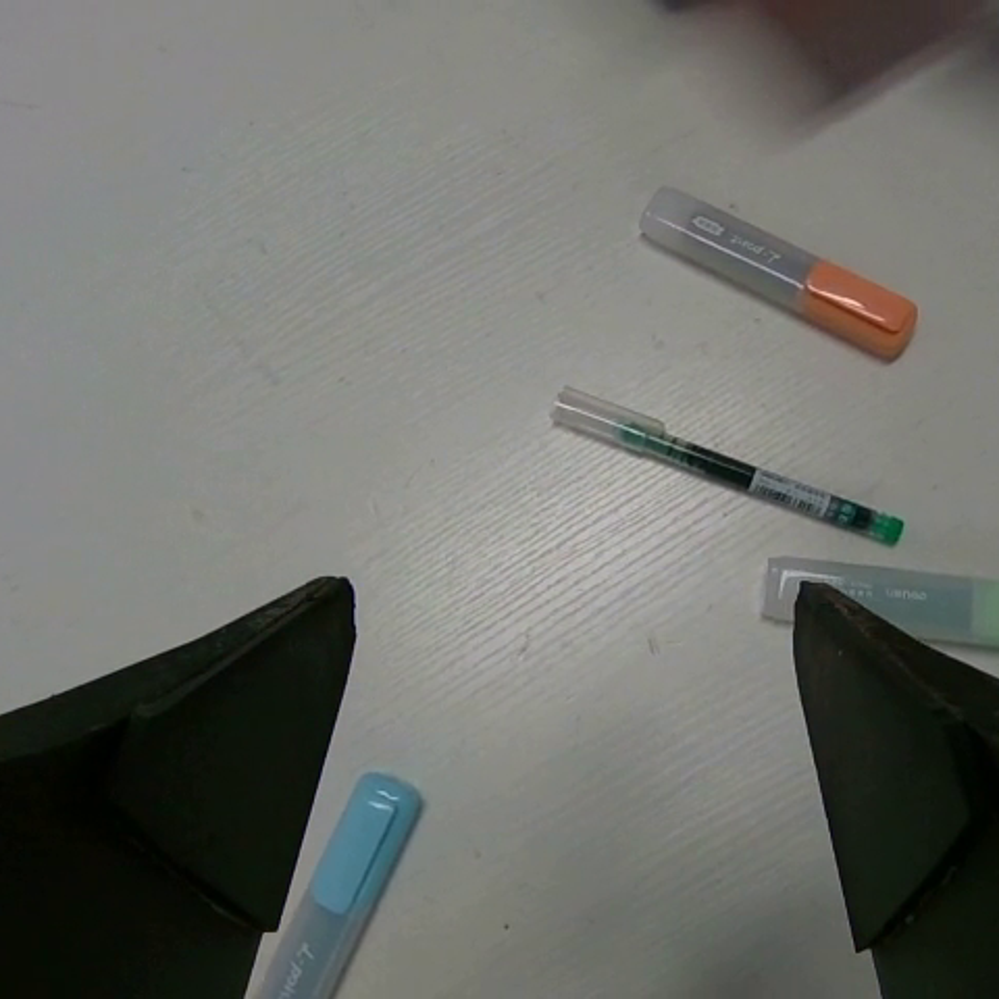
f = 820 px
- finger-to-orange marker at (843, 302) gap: 0.219 metres
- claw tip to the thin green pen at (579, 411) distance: 0.189 metres
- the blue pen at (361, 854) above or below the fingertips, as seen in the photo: Below
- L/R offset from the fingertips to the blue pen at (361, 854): Left 0.077 metres
